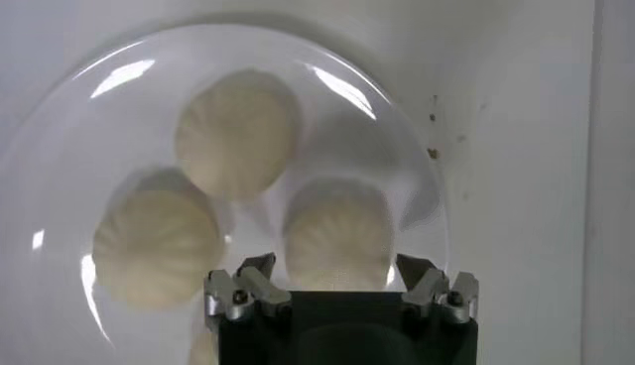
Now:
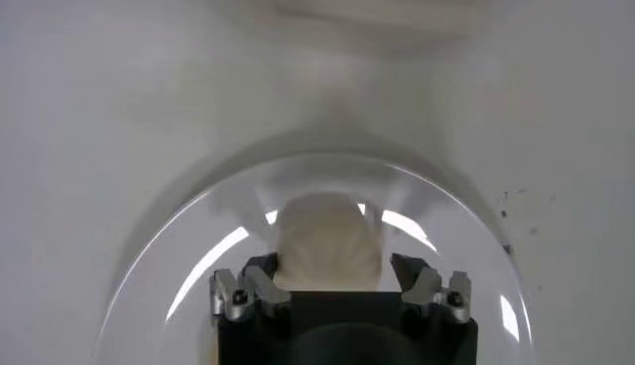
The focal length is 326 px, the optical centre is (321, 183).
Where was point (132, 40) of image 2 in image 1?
out of view
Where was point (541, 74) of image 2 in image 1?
out of view
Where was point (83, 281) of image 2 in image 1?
out of view
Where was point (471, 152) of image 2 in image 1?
[401, 51]
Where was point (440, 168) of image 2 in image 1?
[367, 64]
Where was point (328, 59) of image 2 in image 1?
out of view
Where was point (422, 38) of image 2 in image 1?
out of view
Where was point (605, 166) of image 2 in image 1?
[541, 78]
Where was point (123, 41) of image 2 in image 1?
out of view
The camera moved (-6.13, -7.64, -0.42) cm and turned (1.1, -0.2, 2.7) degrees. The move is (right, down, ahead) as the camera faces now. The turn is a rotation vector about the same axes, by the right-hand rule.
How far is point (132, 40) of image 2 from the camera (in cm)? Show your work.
In image 1: out of view, so can't triangulate
Estimated depth ≈ 23.1 cm
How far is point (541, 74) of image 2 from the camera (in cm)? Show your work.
In image 1: out of view, so can't triangulate
Estimated depth ≈ 26.6 cm
